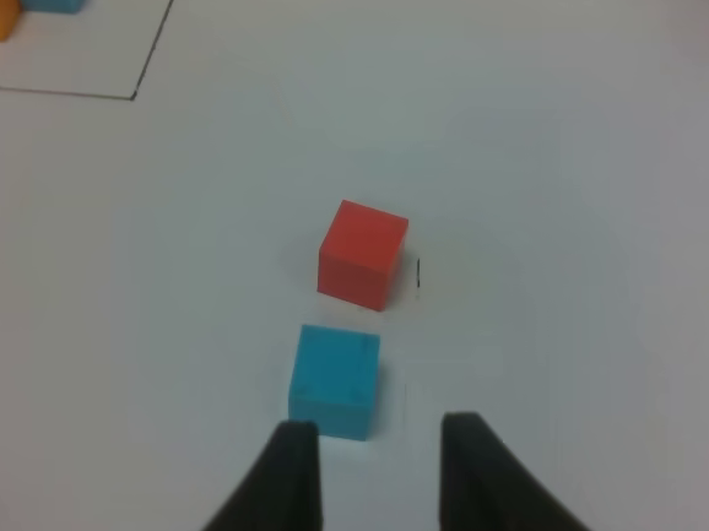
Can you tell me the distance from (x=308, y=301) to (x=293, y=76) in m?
0.204

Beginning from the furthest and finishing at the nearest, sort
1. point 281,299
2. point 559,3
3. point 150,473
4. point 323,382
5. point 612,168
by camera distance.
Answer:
point 559,3
point 612,168
point 281,299
point 323,382
point 150,473

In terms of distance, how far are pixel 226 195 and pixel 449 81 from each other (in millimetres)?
201

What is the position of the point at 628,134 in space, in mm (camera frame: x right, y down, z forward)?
(197, -94, 543)

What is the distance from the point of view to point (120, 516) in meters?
0.100

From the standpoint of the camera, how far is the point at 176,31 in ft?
1.890

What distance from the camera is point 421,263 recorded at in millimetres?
453

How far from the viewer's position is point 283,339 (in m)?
0.412

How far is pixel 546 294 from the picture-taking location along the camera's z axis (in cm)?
44.6

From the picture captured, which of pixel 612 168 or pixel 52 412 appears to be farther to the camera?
pixel 612 168

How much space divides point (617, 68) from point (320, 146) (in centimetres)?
25.4

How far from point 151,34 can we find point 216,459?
0.349 meters

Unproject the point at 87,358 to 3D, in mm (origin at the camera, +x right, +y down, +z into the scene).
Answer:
(-140, 49, 394)

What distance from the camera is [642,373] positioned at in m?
0.417

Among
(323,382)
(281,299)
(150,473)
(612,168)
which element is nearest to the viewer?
(150,473)

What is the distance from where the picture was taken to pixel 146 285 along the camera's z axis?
0.427 meters

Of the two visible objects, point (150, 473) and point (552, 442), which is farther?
point (552, 442)

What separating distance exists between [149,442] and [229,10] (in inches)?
21.36

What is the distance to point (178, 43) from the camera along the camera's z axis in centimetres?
56.7

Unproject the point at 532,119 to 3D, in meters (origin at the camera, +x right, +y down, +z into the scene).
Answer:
(0.129, -0.106, 0.545)

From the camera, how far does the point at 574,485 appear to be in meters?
0.373

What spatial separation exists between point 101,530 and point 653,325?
0.401 metres
